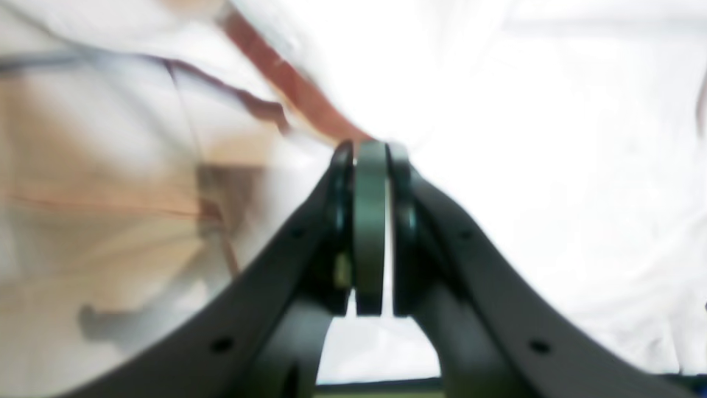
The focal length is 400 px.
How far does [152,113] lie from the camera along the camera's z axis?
14.8 cm

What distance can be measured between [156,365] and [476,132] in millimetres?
148

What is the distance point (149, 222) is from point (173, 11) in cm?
7.7

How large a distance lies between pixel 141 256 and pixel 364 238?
115mm

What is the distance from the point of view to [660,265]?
0.20 metres

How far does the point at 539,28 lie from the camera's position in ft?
0.52

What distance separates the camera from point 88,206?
0.16m

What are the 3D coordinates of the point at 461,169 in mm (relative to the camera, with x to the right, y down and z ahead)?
(46, -13, 171)

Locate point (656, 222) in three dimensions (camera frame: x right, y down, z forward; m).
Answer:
(0.151, 0.012, 0.191)

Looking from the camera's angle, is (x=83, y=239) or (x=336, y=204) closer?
(x=336, y=204)

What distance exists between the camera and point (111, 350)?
183mm

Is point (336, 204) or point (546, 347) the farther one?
point (336, 204)

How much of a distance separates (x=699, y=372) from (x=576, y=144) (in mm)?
211

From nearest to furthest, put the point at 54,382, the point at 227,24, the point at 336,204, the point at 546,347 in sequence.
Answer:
1. the point at 546,347
2. the point at 336,204
3. the point at 227,24
4. the point at 54,382

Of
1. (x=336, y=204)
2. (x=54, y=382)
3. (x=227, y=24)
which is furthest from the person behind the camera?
(x=54, y=382)

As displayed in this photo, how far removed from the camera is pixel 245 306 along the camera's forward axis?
63mm

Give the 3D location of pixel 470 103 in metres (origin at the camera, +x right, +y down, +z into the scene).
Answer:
(0.049, -0.040, 0.167)

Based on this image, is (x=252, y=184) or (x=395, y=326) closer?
(x=252, y=184)

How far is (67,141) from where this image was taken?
0.15 m

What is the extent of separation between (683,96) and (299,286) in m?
0.20

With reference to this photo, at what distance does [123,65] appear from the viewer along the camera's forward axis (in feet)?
0.47

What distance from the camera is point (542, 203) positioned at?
0.18m

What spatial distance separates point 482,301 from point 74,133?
15.5 cm
